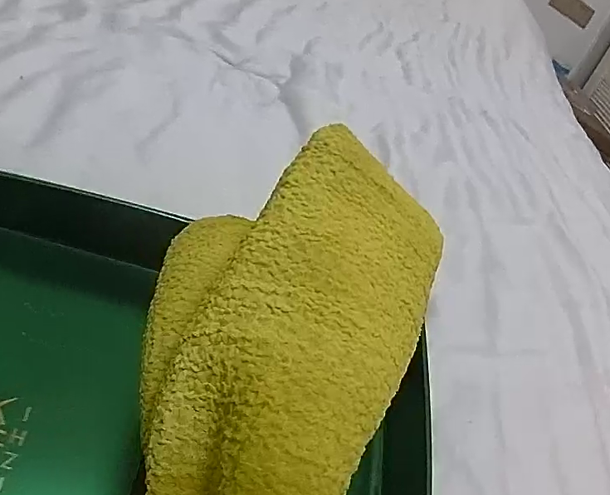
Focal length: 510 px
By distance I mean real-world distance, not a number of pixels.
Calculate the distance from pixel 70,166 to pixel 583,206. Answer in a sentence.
The direct distance between pixel 70,166 and pixel 583,206 works out to 42.3 cm.
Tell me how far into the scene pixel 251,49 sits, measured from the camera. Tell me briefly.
Looking through the camera, pixel 251,49 is about 40.1 cm away.
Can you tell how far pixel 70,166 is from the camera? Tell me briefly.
The distance from the camera to pixel 70,166 is 22.8 cm.
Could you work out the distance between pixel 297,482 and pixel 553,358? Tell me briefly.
The distance separating pixel 297,482 and pixel 553,358 is roughly 23.4 cm.
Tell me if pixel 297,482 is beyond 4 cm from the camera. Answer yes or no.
Yes.
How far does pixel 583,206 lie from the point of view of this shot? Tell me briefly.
The photo places pixel 583,206 at a depth of 43.2 cm.
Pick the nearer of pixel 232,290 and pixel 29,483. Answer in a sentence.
Of pixel 232,290 and pixel 29,483, nearest the camera position is pixel 232,290.
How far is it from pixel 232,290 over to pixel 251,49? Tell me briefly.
The distance separating pixel 232,290 and pixel 251,49 is roughly 35.7 cm.
